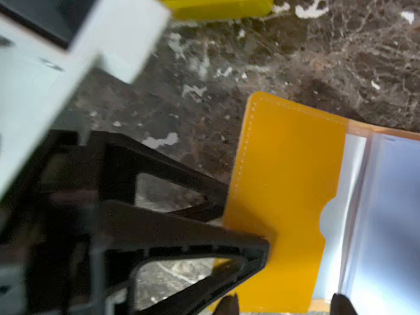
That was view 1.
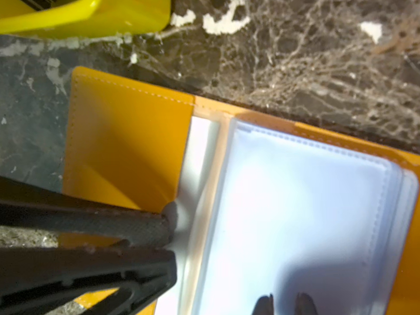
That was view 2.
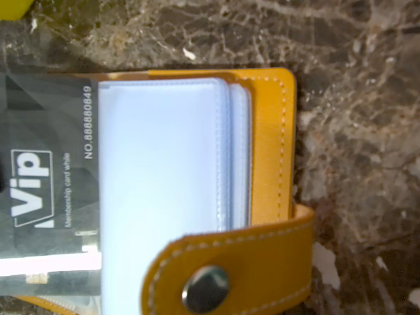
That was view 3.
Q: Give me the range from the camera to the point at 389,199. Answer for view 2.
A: Roughly 0.078 meters from the viewpoint.
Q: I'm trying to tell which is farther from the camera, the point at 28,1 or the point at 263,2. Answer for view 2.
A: The point at 28,1 is further away.
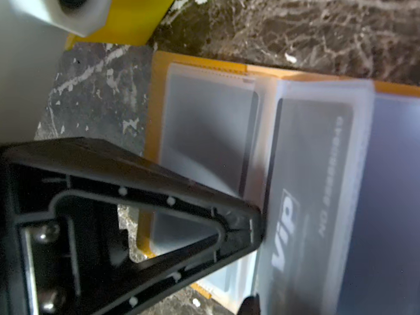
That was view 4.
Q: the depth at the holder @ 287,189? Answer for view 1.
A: I'd say 0.144 meters.
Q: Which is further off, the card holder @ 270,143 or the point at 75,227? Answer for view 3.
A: I think the point at 75,227.
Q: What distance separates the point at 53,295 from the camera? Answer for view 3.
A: Somewhere near 0.145 meters.
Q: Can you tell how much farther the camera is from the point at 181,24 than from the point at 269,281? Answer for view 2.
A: The point at 181,24 sits 0.028 meters further back.
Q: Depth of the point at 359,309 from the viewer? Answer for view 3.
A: Roughly 0.083 meters.
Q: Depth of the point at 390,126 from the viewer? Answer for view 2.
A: Roughly 0.085 meters.
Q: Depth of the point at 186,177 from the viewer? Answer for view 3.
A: Looks like 0.103 meters.
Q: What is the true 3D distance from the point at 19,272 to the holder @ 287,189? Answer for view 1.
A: About 0.102 meters apart.
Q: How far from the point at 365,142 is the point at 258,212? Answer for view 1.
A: Roughly 0.070 meters.
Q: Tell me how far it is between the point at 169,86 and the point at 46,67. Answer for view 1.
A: Close to 0.118 meters.
